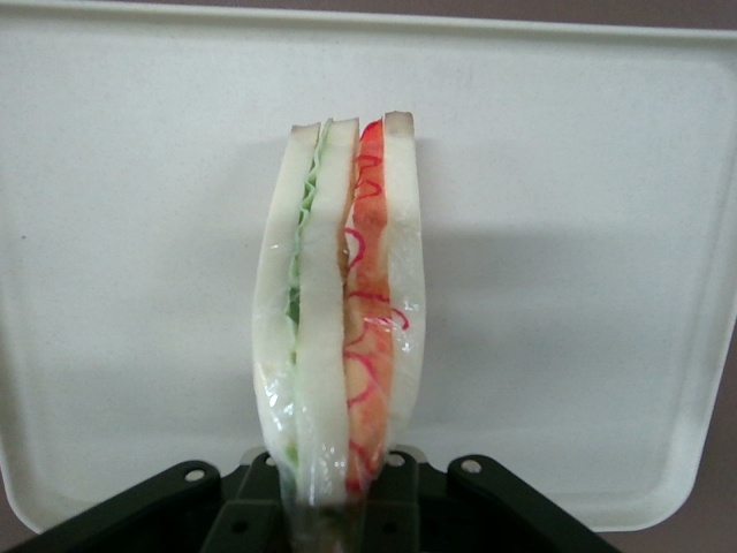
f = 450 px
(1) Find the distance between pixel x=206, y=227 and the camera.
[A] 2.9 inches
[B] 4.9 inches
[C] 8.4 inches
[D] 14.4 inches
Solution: C
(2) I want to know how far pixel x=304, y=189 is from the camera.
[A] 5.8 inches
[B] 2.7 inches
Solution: A
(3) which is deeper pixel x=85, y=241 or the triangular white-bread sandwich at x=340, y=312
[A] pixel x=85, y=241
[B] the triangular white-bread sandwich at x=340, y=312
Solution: A
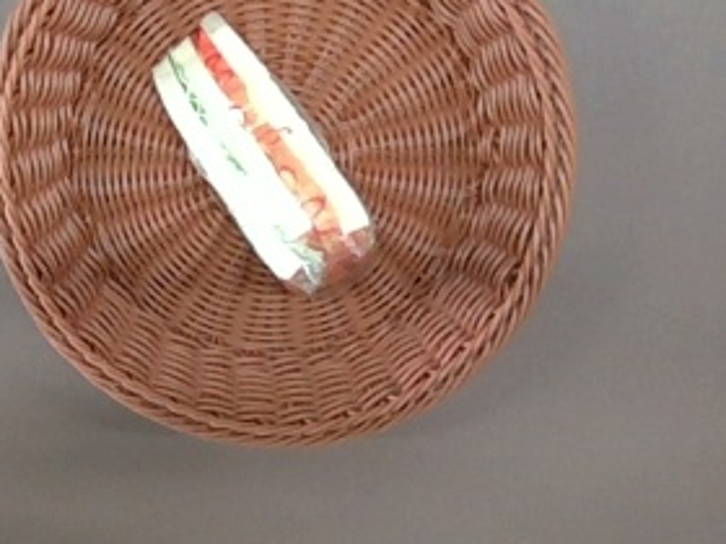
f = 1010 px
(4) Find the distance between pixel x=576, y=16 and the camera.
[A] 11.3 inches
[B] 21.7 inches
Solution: B
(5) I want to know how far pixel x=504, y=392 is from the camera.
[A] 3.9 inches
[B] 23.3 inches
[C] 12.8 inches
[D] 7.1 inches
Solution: B
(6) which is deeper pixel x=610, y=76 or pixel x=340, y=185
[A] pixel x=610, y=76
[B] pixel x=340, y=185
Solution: A
